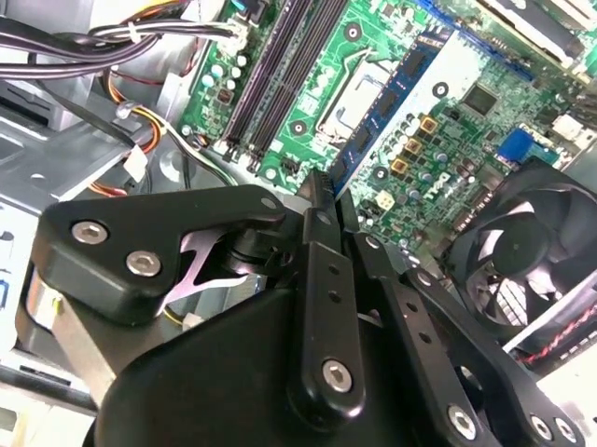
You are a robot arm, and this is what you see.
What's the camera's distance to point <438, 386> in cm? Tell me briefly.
The z-distance from the camera to point <438, 386> is 7.0cm.
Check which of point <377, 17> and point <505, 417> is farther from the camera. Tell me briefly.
Of the two, point <377, 17> and point <505, 417>, the farther is point <377, 17>.
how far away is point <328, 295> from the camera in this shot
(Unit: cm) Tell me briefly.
In this image, the depth of point <328, 295> is roughly 8.4cm.
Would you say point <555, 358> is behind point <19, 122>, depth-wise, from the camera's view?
nope
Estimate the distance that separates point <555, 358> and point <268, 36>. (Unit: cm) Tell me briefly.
The Euclidean distance from point <555, 358> to point <268, 36> measures 25.0cm.
